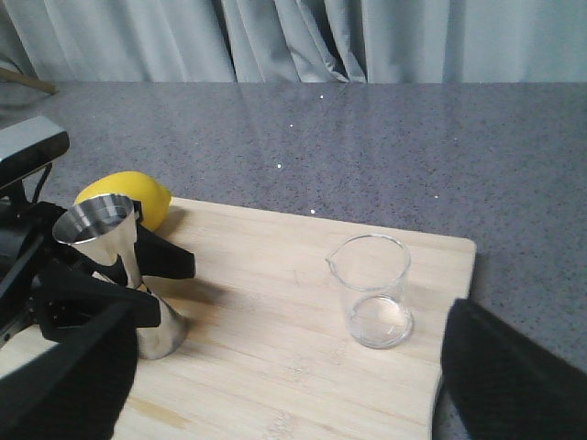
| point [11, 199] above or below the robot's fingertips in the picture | above |
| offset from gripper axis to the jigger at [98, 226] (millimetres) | left by 121, down by 37 |
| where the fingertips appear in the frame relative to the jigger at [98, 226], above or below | below |
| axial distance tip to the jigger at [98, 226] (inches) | 6.3 |
